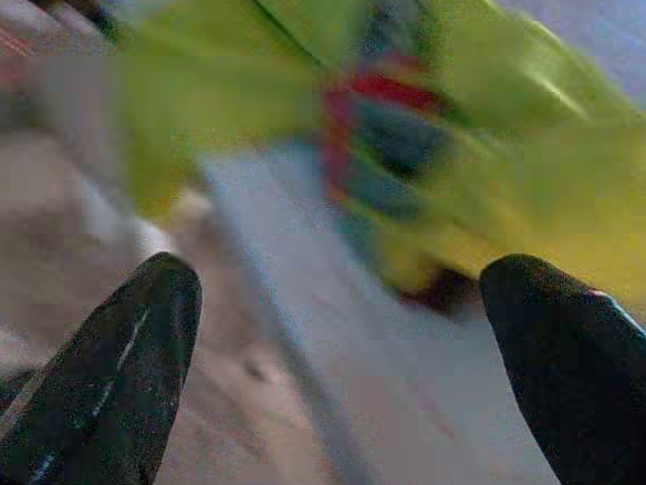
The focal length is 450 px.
Seen from the camera, the point at column 212, row 169 lies at a depth of 21.3 centimetres.
The point at column 507, row 150 lies at roughly 14.2 centimetres from the camera.
The point at column 253, row 131 lies at roughly 22.0 centimetres from the camera.
The point at column 577, row 302 lies at roughly 7.5 centimetres from the camera.
Checking the point at column 131, row 449 against the point at column 394, row 119, the one with less depth is the point at column 131, row 449.
The actual distance between the point at column 507, row 150 and the point at column 131, row 449 is close to 13.0 centimetres.
